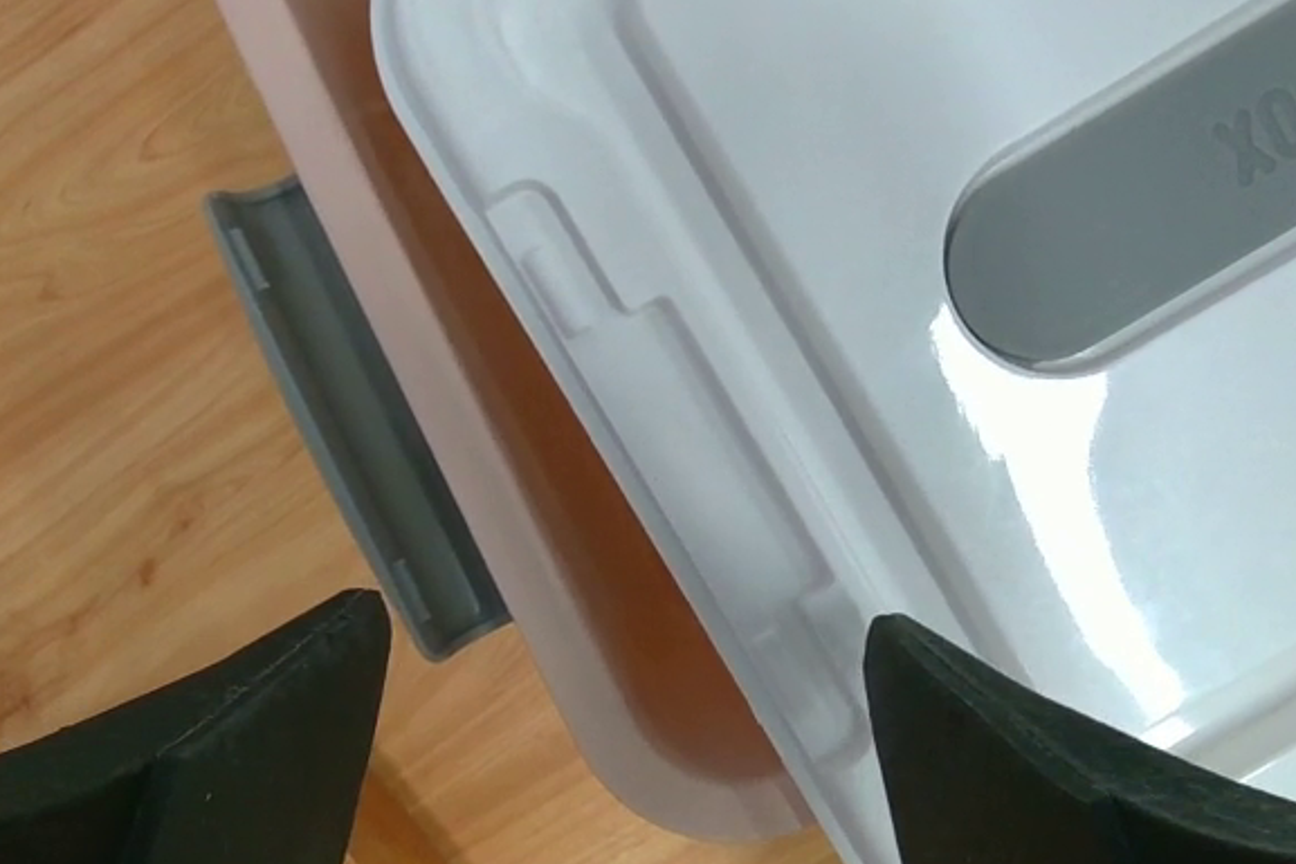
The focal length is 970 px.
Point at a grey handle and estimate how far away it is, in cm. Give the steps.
Position in the image: (326, 360)
Endpoints: (245, 193), (464, 644)
Span in pixels = √((464 − 245)² + (644 − 193)²) = 501 px
Real span ≈ 10.2 cm
Depth = focal length × real span / span in pixels = 970 × 10.2 / 501 = 19.7 cm
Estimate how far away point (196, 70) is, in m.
0.316
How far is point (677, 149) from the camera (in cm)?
15.4
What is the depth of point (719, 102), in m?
0.153
